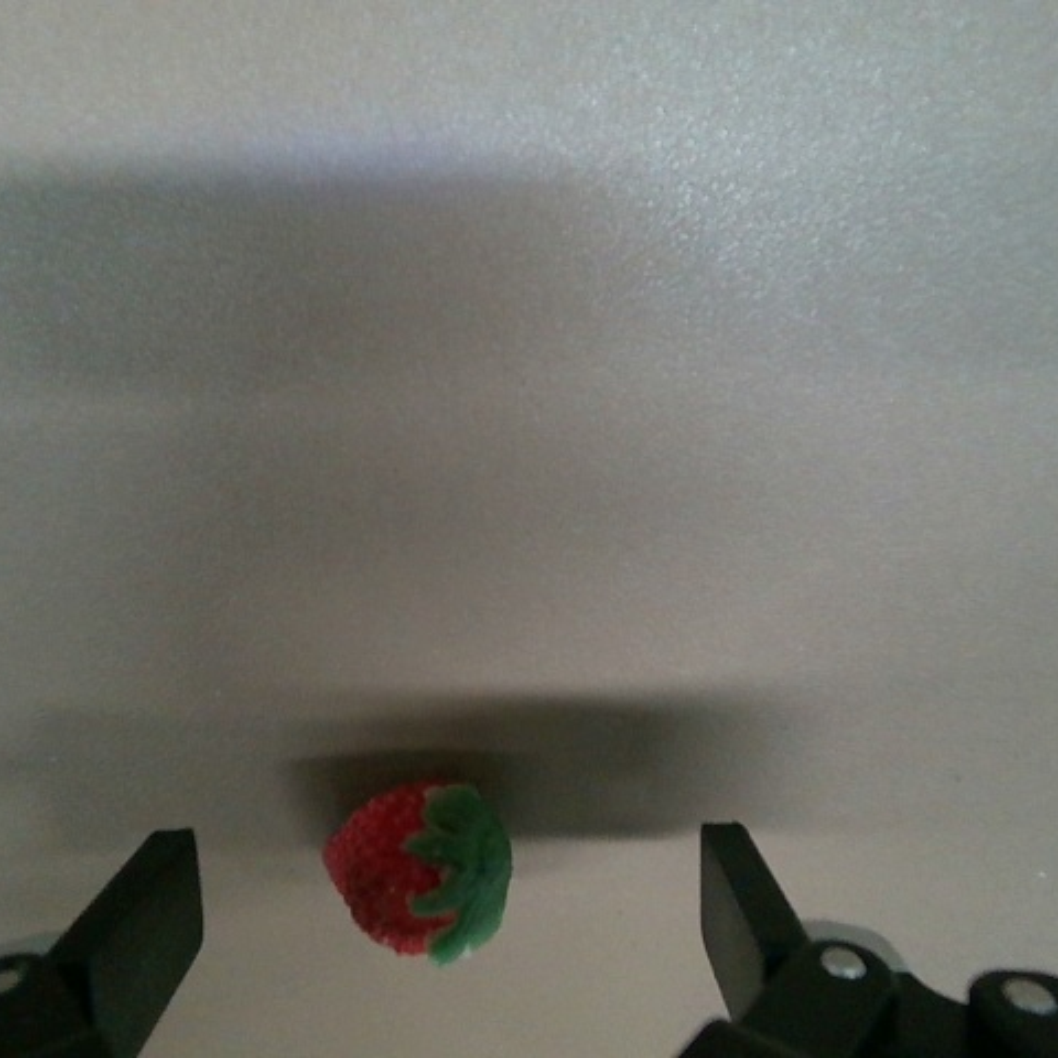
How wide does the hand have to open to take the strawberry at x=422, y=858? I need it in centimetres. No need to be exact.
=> about 3 centimetres
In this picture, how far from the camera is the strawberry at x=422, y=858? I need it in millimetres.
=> about 147 millimetres
